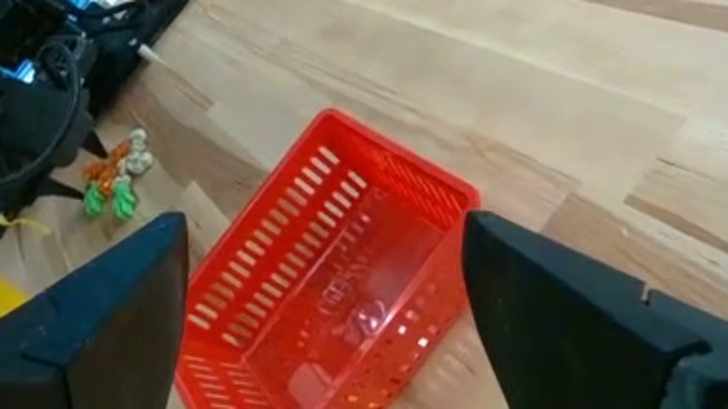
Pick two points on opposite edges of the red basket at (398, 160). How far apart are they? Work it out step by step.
Real size ≈ 11.4 cm
Opposite edges: (224, 234), (410, 379)
Apparent size = sqrt((410 - 224)^2 + (379 - 234)^2) = 236 px
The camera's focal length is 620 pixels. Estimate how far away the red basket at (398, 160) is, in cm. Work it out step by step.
Depth = focal length * real size / apparent size = 620 * 11.4 / 236 = 29.9 cm
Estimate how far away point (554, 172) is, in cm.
28.7
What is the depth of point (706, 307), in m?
0.220
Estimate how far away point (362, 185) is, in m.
0.343
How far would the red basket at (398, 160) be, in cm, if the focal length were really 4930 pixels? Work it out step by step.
Depth = focal length * real size / apparent size = 4930 * 11.4 / 236 = 238.1 cm
